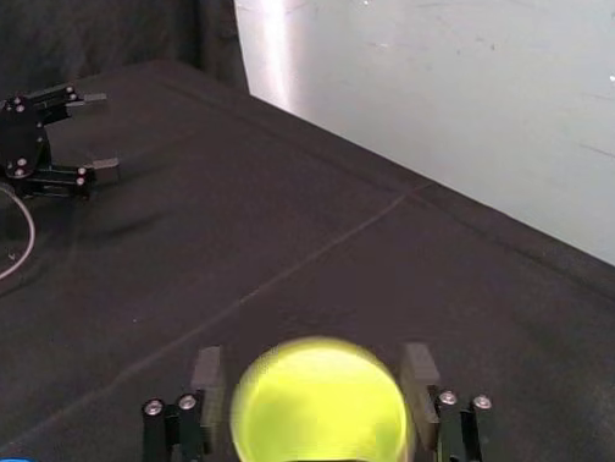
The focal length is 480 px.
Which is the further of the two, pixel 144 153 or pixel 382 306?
pixel 144 153

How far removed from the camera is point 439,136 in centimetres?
79.1

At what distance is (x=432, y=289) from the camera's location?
1.196ft

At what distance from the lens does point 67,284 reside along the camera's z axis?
1.246ft

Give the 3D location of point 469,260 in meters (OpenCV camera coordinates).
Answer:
(0.127, 0.023, 0.387)

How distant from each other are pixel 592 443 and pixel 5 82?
2.683 feet

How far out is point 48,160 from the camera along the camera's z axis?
1.174 ft

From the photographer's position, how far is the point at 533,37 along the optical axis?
1.993 ft

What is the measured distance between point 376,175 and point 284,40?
62.5cm

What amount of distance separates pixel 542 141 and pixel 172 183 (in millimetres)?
491

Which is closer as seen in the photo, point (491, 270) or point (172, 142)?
point (491, 270)

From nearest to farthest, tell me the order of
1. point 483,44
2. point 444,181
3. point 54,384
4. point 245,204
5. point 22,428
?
point 22,428
point 54,384
point 245,204
point 483,44
point 444,181

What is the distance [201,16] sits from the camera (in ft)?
2.881

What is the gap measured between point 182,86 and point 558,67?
50.9 centimetres

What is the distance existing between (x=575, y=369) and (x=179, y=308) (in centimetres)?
26.6

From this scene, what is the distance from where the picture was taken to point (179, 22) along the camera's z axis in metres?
0.842

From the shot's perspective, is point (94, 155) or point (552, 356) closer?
point (552, 356)

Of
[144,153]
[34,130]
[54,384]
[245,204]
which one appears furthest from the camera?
[144,153]

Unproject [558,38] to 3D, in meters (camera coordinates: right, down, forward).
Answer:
(0.303, -0.233, 0.585)

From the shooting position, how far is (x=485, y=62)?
0.674 metres

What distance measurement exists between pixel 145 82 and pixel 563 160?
2.001 ft

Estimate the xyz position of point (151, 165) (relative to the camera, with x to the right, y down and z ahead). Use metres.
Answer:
(-0.174, -0.073, 0.526)

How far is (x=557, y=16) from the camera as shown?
57.6 cm
